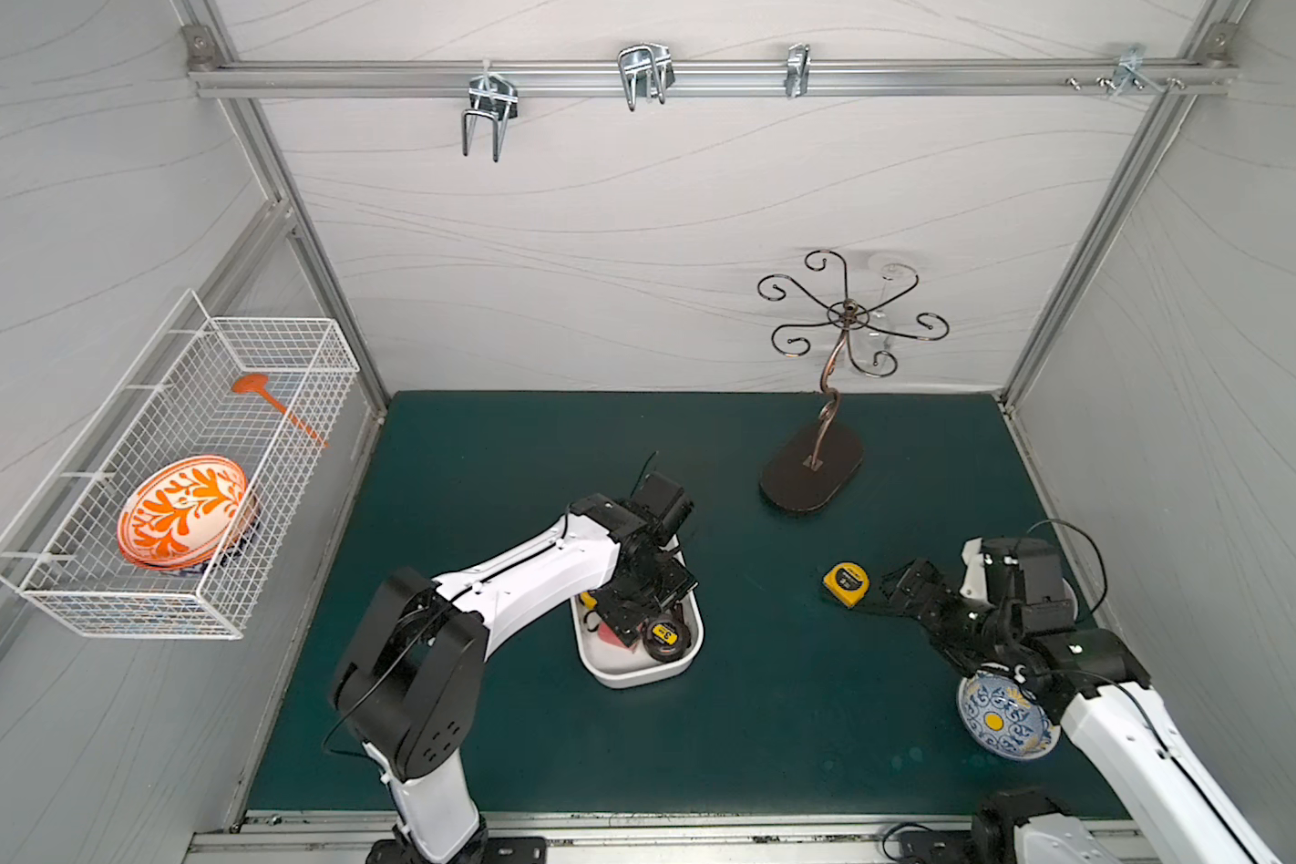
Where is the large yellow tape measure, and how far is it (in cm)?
(846, 581), 96.9 cm
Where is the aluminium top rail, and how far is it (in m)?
(475, 83), 0.797 m
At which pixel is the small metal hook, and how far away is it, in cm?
(797, 74), 79.4 cm
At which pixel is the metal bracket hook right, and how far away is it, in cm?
(1130, 69), 78.3 cm
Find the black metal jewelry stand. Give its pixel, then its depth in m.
(812, 471), 1.110 m
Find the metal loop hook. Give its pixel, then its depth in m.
(646, 68), 0.782 m
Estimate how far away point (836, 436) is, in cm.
105.8
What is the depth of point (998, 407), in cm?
124.0
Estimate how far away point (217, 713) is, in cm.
81.2
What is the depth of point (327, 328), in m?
0.755
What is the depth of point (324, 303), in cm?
106.1
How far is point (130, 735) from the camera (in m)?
0.682
